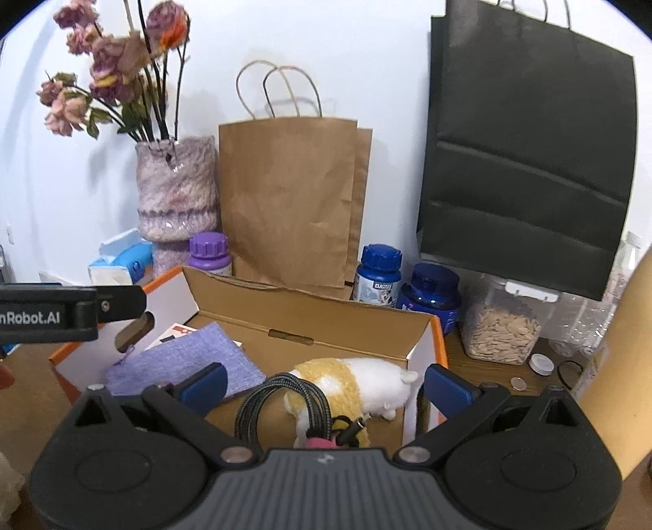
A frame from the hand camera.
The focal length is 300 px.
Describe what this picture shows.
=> A robot gripper is in front of an open cardboard box holding a plush toy, a cable and a cloth, with paper bags, flowers in a vase and various containers behind it.
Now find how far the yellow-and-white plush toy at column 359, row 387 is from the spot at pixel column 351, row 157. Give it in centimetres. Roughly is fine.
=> 26 centimetres
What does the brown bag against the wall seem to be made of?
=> It seems to be made of brown paper.
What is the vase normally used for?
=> Holding flowers
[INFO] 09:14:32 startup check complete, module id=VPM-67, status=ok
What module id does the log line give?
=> The module id is VPM-67.
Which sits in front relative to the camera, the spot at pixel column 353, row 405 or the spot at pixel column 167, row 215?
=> the spot at pixel column 353, row 405
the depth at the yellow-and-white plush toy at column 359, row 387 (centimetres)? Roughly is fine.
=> 24 centimetres
